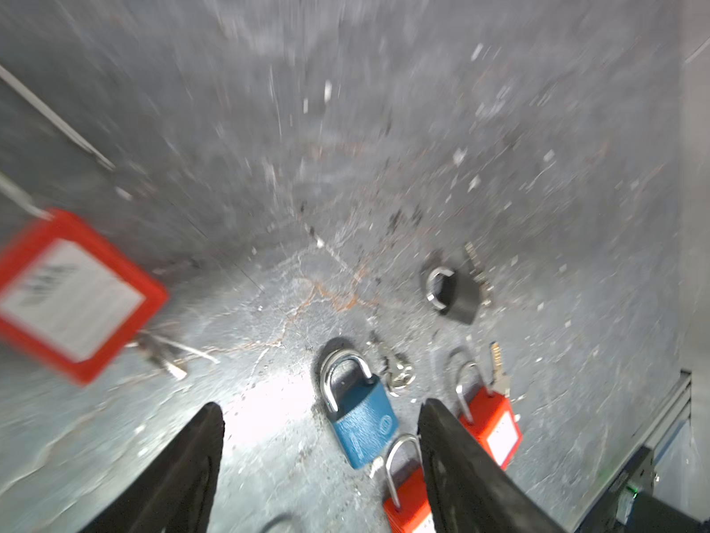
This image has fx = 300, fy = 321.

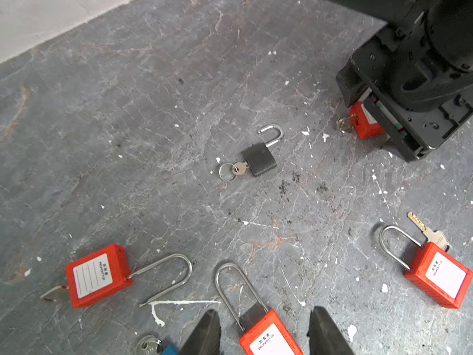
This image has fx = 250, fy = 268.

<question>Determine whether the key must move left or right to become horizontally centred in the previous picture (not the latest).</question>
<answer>Left</answer>
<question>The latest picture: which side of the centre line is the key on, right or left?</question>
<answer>Right</answer>
